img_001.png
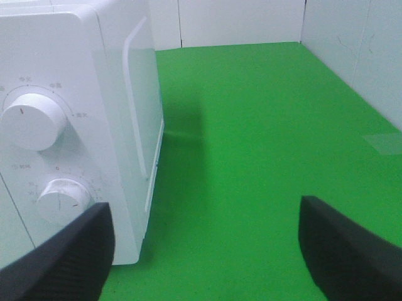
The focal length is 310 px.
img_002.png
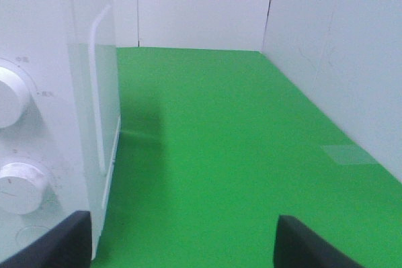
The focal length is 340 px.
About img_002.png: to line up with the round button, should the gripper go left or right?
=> Left.
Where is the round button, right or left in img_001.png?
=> Left.
